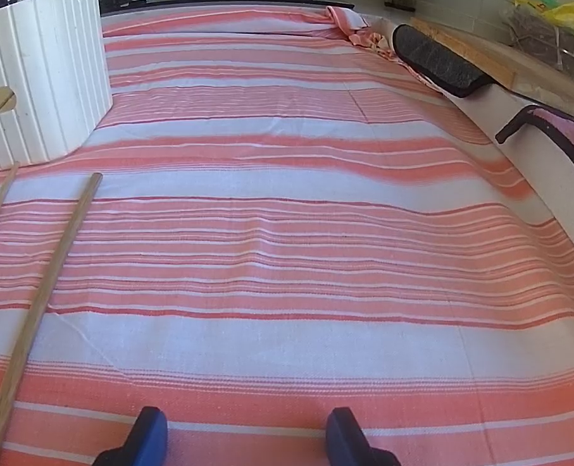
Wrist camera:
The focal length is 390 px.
Which is further off, the dark mat near x=442, y=59 or the red-and-white striped cloth near x=315, y=230?
a) the dark mat
b) the red-and-white striped cloth
Answer: a) the dark mat
Which of the holder near x=24, y=91 and pixel x=0, y=411 is at the greater distance from the camera?
a) the holder near x=24, y=91
b) pixel x=0, y=411
Answer: a) the holder near x=24, y=91
Find the distance between pixel x=27, y=212 and the camera.
a) 13.2 centimeters
b) 19.3 centimeters
Answer: b) 19.3 centimeters
Camera-to-pixel x=67, y=73 range?
a) 35.0 centimeters
b) 14.7 centimeters
c) 9.5 centimeters
d) 22.7 centimeters
Answer: d) 22.7 centimeters
Could you work out the distance between the red-and-white striped cloth near x=315, y=230 and the dark mat near x=442, y=59?
a) 30.8 centimeters
b) 19.2 centimeters
Answer: a) 30.8 centimeters
Distance from camera: which is greater, pixel x=118, y=253 or pixel x=498, y=141?
a) pixel x=118, y=253
b) pixel x=498, y=141
Answer: b) pixel x=498, y=141
checking depth order, pixel x=226, y=149 or pixel x=176, y=253 nearer the camera?
a) pixel x=226, y=149
b) pixel x=176, y=253
Answer: b) pixel x=176, y=253
